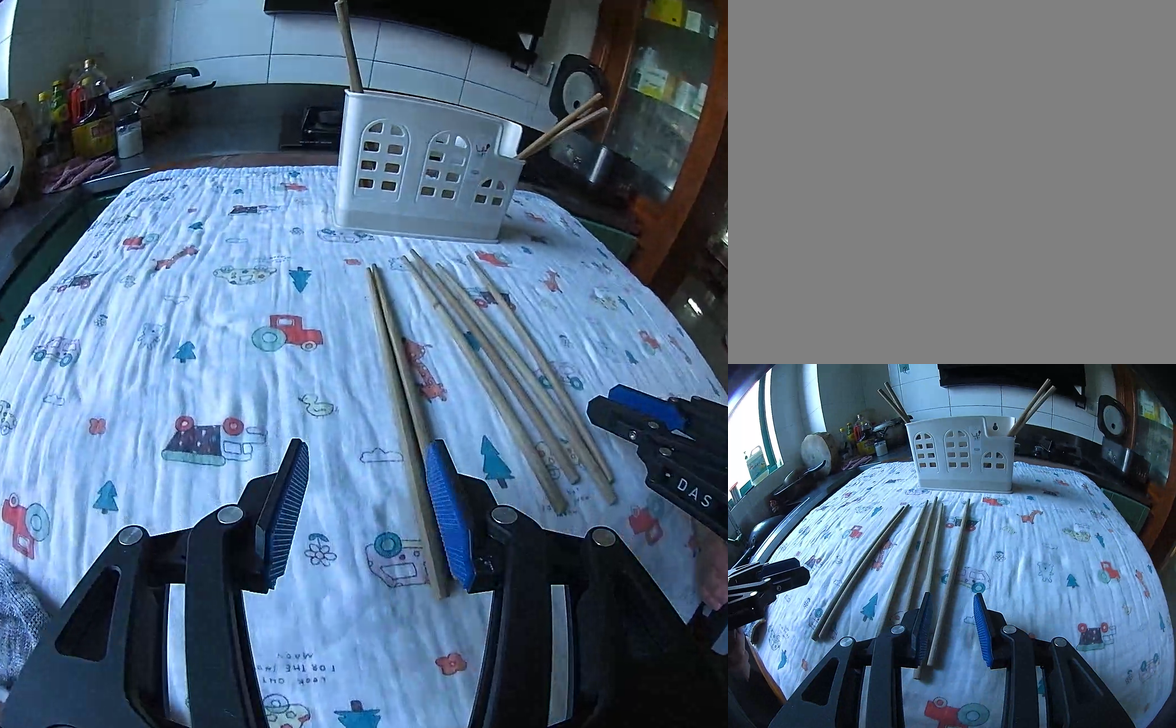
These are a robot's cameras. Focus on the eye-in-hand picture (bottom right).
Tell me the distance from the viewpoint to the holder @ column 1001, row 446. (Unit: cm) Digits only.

23.6

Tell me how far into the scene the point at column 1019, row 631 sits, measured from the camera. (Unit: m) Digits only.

0.074

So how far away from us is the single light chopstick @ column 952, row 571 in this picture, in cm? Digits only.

17.4

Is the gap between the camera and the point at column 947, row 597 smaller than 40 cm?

Yep

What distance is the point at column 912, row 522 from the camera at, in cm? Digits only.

25.1

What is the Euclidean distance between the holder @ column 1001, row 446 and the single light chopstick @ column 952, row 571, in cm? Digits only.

22.1

